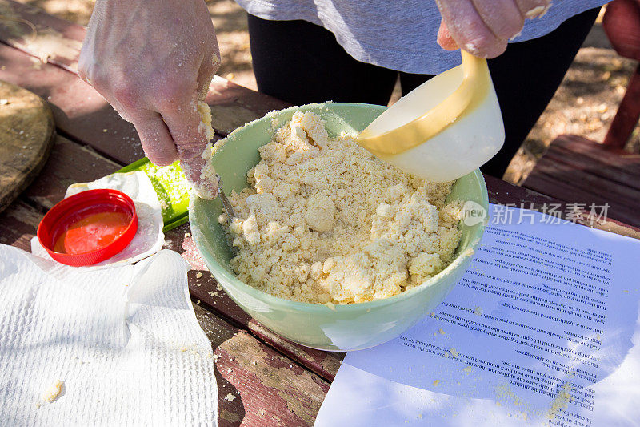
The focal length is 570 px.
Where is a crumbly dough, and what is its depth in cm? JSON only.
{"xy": [337, 219], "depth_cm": 50.6}
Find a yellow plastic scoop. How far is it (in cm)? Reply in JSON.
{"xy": [442, 124], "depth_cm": 43.3}
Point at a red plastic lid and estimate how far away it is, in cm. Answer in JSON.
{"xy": [89, 227], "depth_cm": 59.8}
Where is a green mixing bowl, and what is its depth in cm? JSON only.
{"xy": [306, 314], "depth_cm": 41.0}
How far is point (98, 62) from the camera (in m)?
0.421
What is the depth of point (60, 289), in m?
0.527
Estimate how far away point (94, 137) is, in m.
0.718
